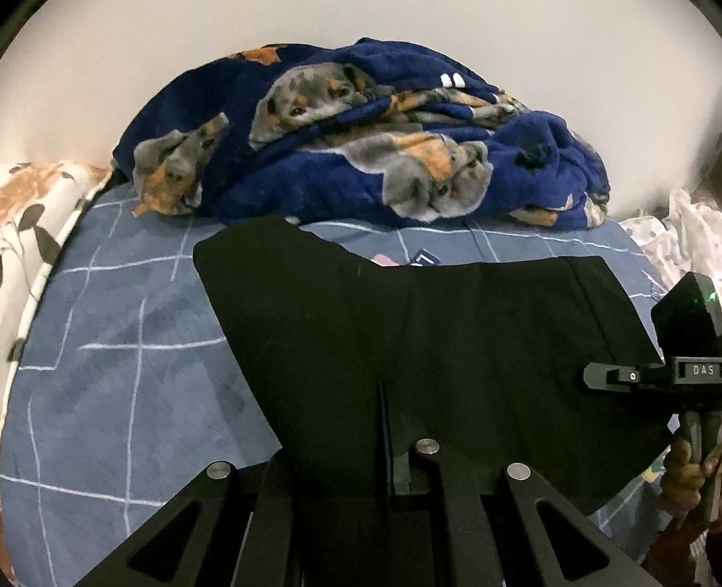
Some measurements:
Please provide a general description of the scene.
A piece of black cloth occupies the centre of the view, above a blue fabric surface marked with white lines. Patterned soft furnishings lie around the edges, and a pale wall is visible behind them.
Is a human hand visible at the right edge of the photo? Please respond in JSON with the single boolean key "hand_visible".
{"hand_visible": true}
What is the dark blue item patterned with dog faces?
It is a soft blanket.
Could you work out the distance between the point at (435, 105) and the blue bedsheet at (115, 350)? (in centimetres)
41.8
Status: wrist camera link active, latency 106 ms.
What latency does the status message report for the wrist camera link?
The reported latency is 106 ms.
